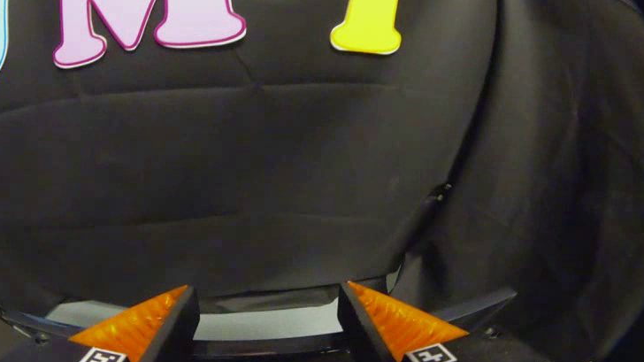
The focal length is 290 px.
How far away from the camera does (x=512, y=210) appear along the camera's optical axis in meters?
0.599

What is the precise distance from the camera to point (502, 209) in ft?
2.049

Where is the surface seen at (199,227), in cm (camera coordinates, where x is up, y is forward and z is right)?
(-12.8, 62.2, -28.0)

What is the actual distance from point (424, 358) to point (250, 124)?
1.703ft

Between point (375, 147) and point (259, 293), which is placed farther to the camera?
point (259, 293)

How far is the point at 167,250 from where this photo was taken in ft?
2.071

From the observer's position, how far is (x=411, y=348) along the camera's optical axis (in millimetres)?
86

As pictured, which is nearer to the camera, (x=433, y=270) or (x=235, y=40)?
(x=235, y=40)

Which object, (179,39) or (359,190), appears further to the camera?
(359,190)

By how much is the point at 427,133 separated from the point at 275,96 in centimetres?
38.1

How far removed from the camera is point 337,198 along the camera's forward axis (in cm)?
69.5

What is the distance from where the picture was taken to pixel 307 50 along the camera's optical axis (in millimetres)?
477

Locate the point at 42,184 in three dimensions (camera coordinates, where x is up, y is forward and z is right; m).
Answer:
(-0.015, 0.419, -0.609)

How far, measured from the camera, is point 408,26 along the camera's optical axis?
19.67 inches

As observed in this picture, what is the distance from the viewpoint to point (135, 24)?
0.342m

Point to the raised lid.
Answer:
(264, 323)

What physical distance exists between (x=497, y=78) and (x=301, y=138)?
50.7cm

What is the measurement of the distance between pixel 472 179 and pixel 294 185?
1.527 feet
